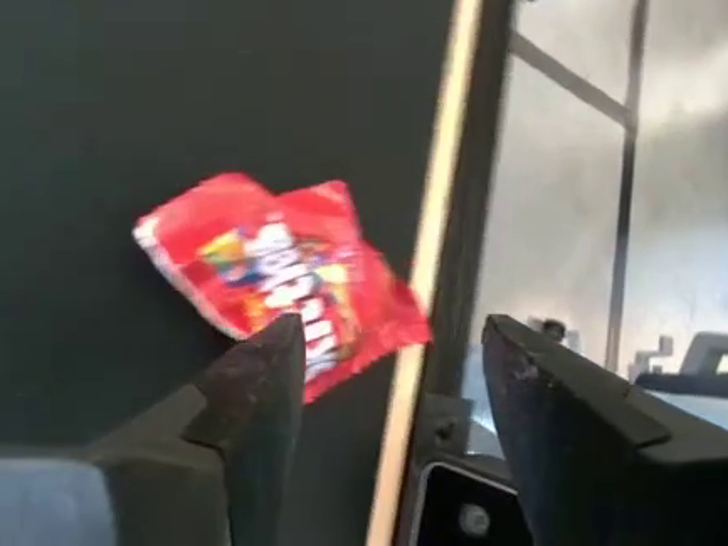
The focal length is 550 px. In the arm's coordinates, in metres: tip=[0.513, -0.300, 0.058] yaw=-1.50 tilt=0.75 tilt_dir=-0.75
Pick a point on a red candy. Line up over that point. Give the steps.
Red candy: pixel (263, 254)
Spot straight below the gripper: (310, 338)
Error right in the picture ≈ -0.015 m
Error up in the picture ≈ 0.021 m
Picture right, in the arm's axes = (cos(yaw), sin(yaw)) = (cos(-1.50), sin(-1.50)) = (0.071, -0.997)
Picture up, in the arm's axes = (-sin(yaw), cos(yaw)) = (0.997, 0.071)
Move = error right × picture right + error up × picture up = -0.015 × (0.071, -0.997) + 0.021 × (0.997, 0.071) = (0.020, 0.016) m
New position = tip + move = (0.513, -0.300) + (0.020, 0.016) = (0.533, -0.284) m
Length of the move = √(0.020² + 0.016²) = 0.026 m
Lined up already (within 0.02 m)? 0.026 ≥ 0.02, so no
